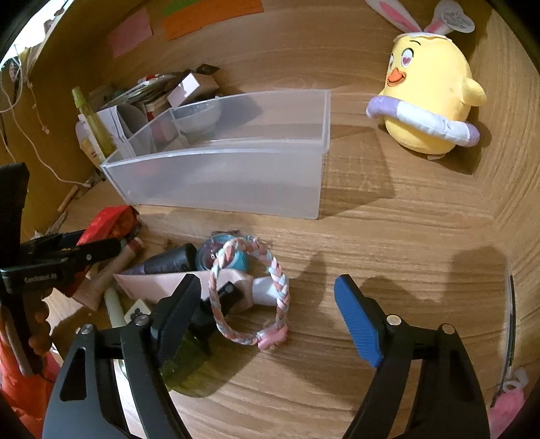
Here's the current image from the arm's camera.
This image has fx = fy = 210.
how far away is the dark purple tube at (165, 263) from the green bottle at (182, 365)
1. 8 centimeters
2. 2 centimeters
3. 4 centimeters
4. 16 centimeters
1.
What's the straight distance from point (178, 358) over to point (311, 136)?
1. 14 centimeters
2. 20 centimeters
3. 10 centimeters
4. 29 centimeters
4.
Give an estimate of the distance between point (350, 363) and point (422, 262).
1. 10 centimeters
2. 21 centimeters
1.
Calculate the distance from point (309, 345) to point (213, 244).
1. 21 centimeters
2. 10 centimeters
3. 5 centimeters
2.
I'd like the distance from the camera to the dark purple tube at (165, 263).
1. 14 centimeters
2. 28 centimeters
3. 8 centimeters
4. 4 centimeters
1.
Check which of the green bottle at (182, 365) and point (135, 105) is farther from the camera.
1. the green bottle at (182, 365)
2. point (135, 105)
2.
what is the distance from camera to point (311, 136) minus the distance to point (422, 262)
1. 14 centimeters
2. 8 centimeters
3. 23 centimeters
1.
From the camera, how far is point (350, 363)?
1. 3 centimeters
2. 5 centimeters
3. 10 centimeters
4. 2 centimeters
3.
